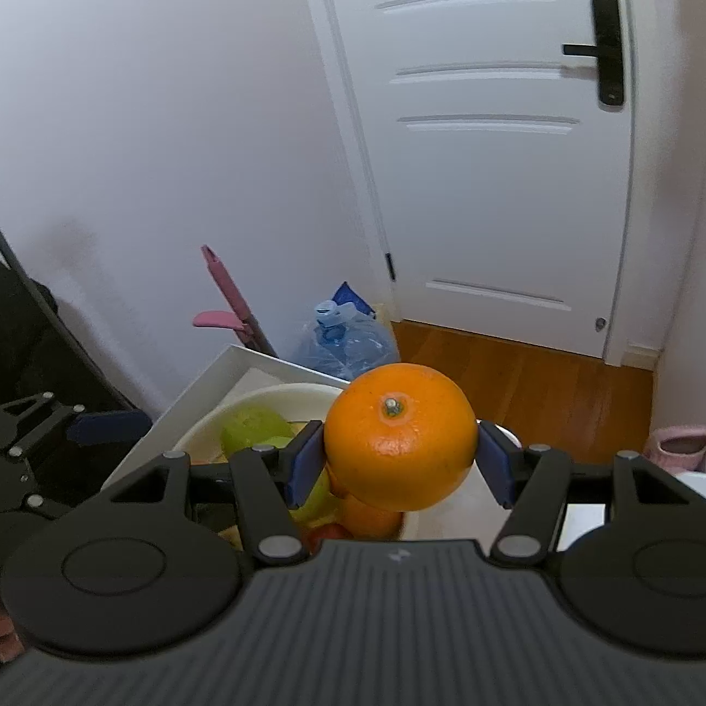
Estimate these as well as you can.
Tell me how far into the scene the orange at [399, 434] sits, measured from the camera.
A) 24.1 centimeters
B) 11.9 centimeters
B
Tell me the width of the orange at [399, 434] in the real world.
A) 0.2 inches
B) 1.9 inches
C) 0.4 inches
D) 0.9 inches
B
